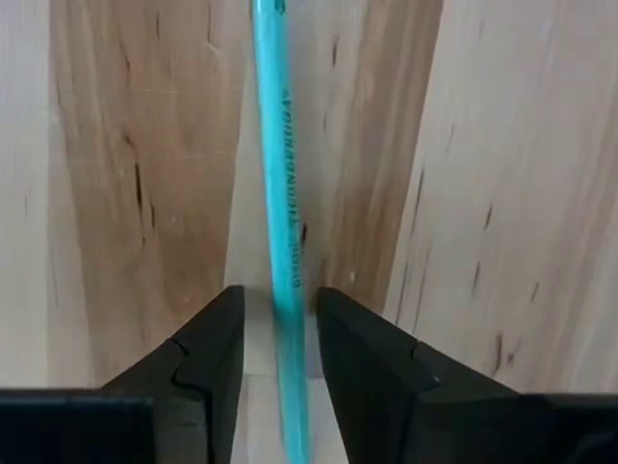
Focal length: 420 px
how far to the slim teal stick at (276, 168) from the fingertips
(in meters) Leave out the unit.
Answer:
0.038
